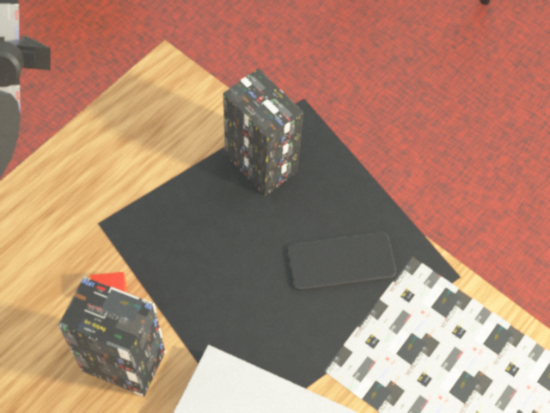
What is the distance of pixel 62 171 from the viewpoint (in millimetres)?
1366

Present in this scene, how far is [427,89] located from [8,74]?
1.679 m

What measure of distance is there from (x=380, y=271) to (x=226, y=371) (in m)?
0.260

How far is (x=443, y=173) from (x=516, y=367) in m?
1.191

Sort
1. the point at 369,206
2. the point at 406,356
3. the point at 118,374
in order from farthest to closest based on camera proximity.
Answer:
the point at 369,206 → the point at 406,356 → the point at 118,374

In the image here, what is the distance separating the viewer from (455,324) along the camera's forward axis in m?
1.274

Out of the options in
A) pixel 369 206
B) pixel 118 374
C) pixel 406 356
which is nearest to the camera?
pixel 118 374

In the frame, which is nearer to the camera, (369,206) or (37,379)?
(37,379)

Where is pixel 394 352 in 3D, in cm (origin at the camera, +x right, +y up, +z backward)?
(15.9, -19.5, -125.4)

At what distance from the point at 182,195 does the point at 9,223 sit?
24.6cm

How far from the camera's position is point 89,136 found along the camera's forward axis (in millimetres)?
1395

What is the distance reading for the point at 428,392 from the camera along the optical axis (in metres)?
1.230

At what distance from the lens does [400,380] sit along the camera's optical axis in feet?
4.056

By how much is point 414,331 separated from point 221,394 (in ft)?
0.913

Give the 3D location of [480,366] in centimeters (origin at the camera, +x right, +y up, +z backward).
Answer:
(27.4, -21.3, -124.8)

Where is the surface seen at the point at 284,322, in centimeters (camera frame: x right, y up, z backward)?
(1.3, -15.6, -126.9)

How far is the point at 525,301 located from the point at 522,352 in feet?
3.345

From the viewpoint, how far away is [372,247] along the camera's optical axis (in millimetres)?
1314

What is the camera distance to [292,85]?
2506 millimetres

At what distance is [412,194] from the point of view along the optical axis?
2.366m

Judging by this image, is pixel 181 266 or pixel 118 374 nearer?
pixel 118 374

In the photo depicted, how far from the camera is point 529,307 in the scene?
223.6 centimetres
